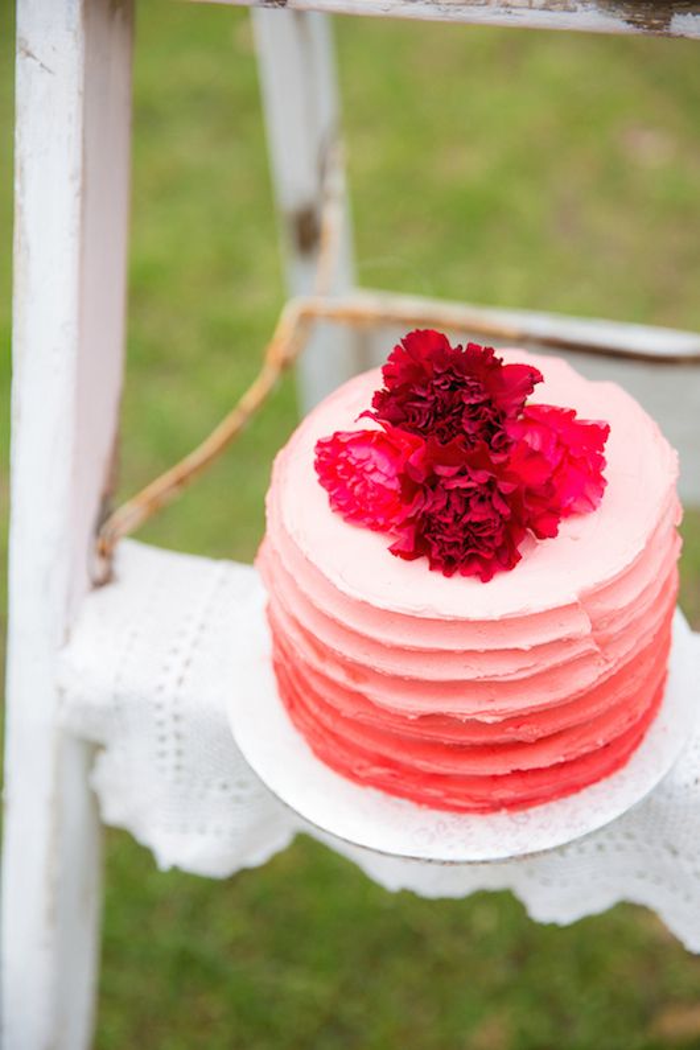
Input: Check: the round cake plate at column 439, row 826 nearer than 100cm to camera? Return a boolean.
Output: True
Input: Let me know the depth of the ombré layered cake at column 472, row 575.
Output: 72.6cm
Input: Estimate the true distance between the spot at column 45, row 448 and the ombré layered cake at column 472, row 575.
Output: 23.3cm
